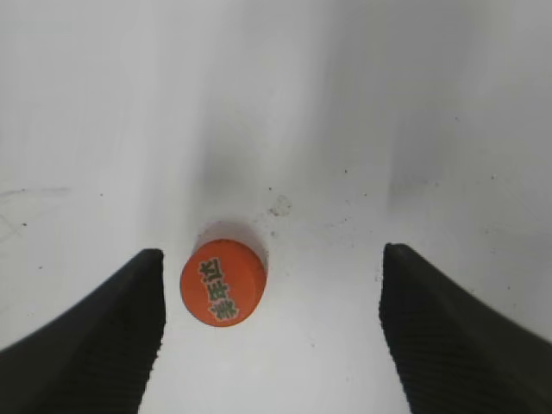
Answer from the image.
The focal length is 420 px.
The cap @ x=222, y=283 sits 3.6cm from the gripper's fingertips.
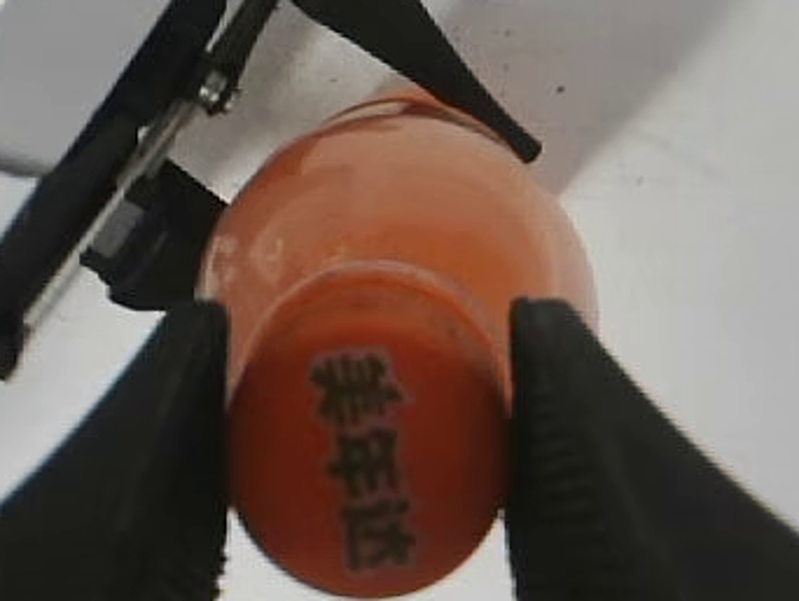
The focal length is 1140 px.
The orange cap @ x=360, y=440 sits 1.1cm from the gripper's fingertips.
